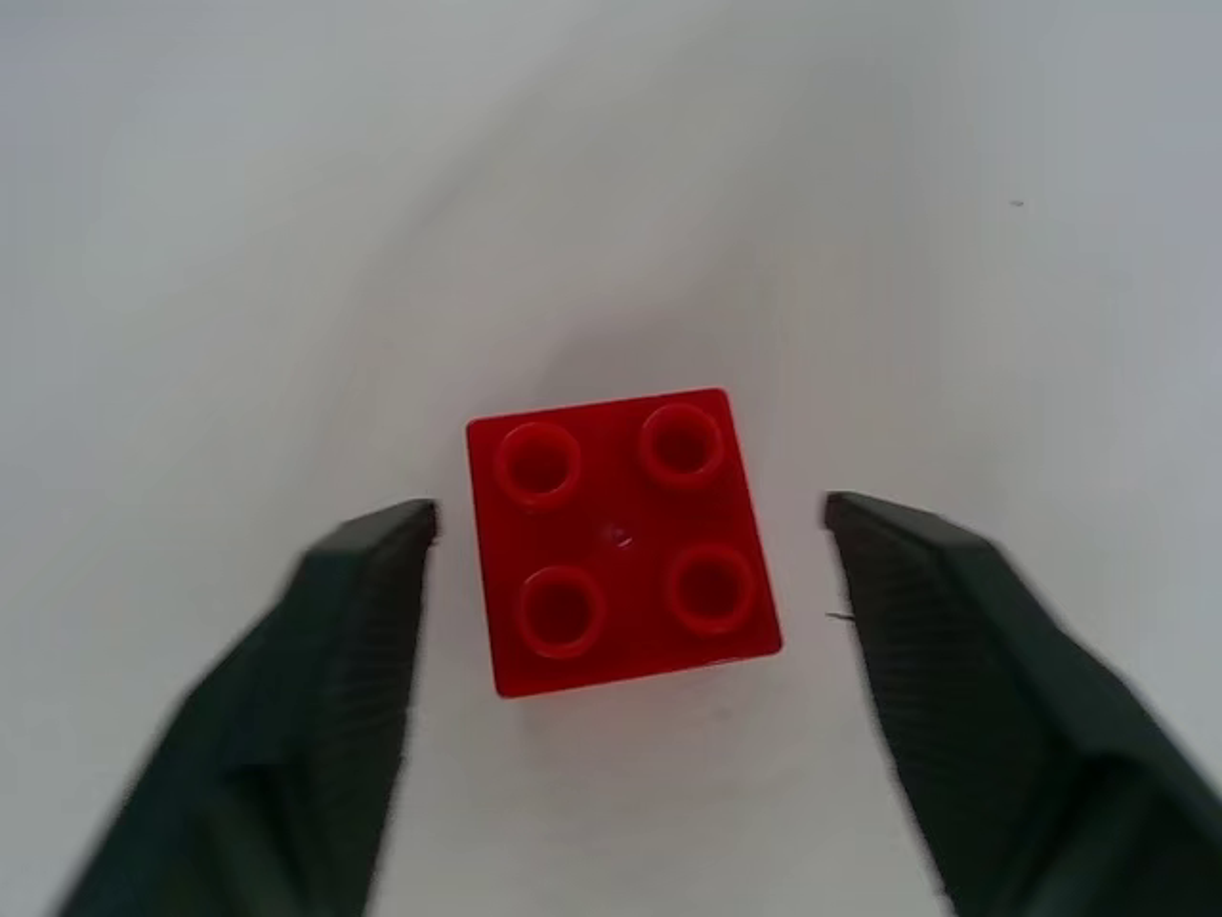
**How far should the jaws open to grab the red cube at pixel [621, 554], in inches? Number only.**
1.4

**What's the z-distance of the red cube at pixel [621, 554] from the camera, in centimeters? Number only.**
9.6

